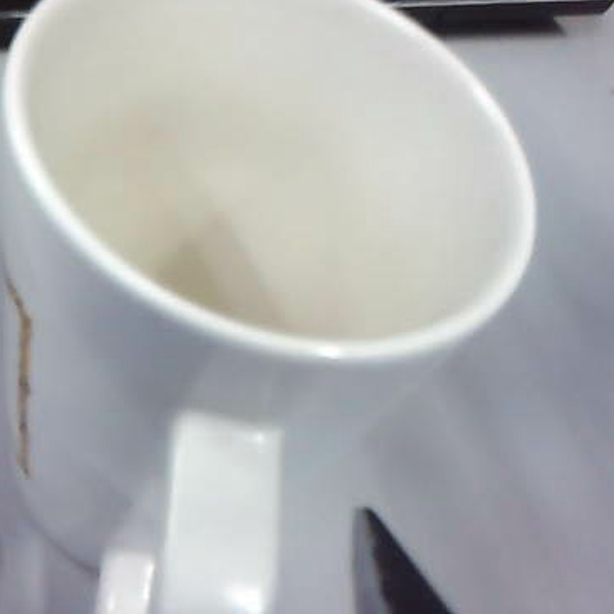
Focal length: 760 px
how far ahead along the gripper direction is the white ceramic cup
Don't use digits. Eight centimetres
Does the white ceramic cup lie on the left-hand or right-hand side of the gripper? Right
